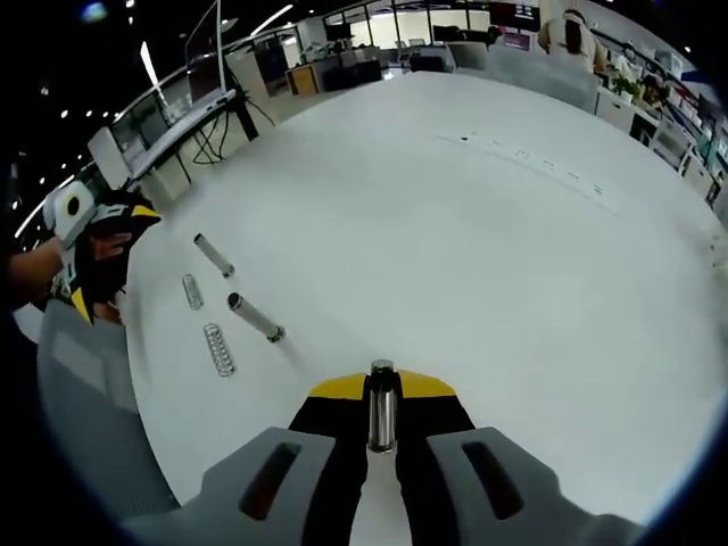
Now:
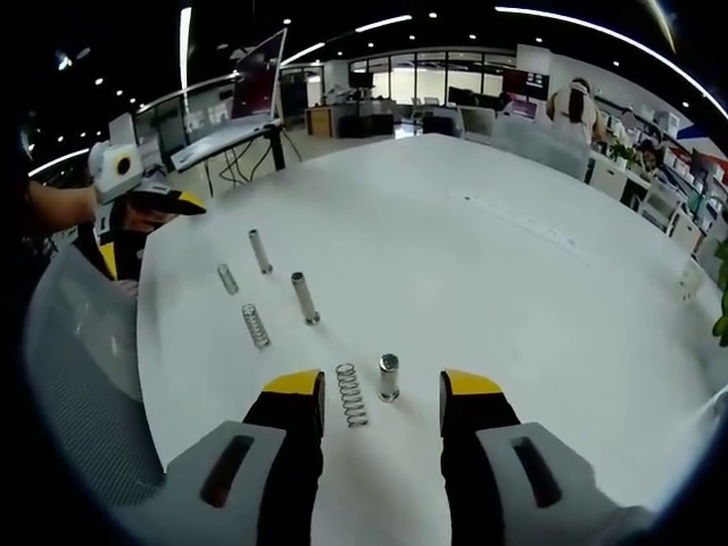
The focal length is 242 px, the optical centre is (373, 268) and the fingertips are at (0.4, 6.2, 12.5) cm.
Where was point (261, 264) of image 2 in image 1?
[219, 267]
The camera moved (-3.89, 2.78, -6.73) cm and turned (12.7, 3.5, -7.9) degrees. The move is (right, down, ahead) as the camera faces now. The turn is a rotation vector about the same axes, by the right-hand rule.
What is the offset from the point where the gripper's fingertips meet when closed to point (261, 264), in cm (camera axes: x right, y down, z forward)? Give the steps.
In image 1: (219, 267)
Lens distortion: too large to triangulate
Depth by eye ≈ 27.5 cm
Right of the camera ≈ -13.9 cm
Down from the camera ≈ -0.5 cm
Offset = (right, down, depth) − fingertips = (-13.9, -0.5, 27.5) − (0.4, 6.2, 12.5) = (-14.3, -6.7, 15.0) cm
Would closing now pinch that exact spot? no
